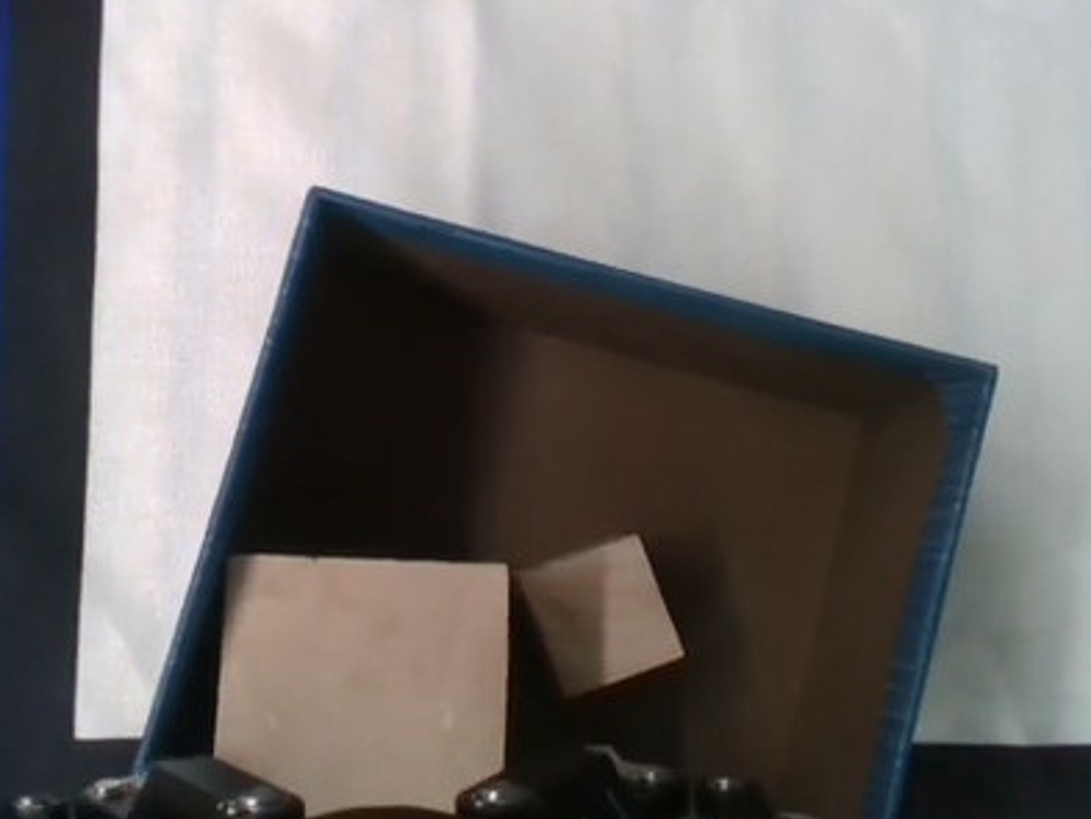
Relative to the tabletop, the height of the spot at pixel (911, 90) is 0.000 m.
